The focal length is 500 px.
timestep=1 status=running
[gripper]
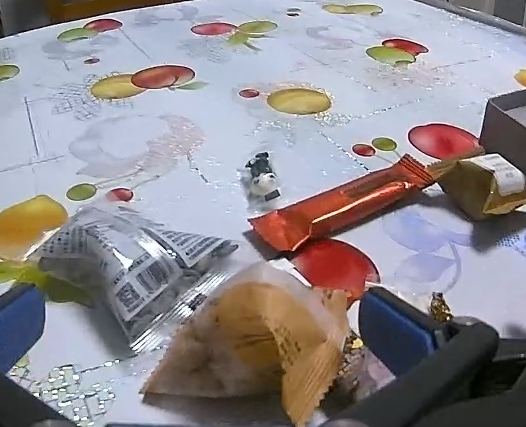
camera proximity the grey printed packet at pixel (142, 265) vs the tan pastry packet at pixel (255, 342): The tan pastry packet.
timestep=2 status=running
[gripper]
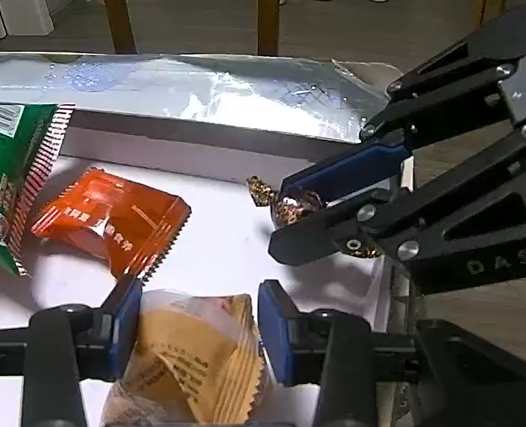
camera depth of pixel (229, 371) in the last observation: 13 cm.
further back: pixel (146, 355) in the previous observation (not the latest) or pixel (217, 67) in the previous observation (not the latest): Pixel (217, 67) in the previous observation (not the latest).
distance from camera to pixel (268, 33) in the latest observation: 101 cm.
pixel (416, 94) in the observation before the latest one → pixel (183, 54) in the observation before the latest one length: 25 cm.
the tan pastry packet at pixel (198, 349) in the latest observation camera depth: 13 cm.
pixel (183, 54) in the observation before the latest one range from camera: 51 cm.
